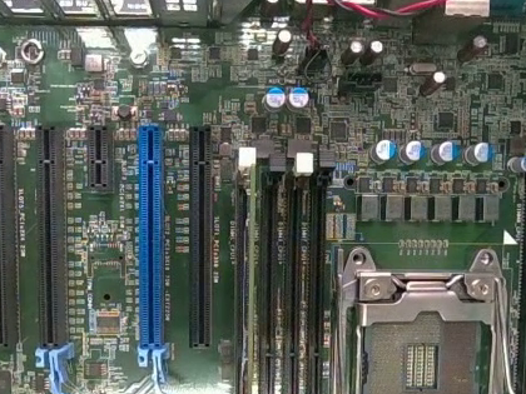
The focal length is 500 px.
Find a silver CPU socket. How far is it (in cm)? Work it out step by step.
Location: (422, 363)
Endpoints: (332, 361), (510, 363)
Apparent span = sqrt((510 - 332)**2 + (363 - 361)**2) = 178 px
Physical span ~ 7.8 cm
Distance from the camera = focal length * physical span / apparent span = 500 * 7.8 / 178 = 21.9 cm
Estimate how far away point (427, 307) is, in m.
0.208
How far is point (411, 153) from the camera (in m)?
0.204
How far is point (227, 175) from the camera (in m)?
0.208
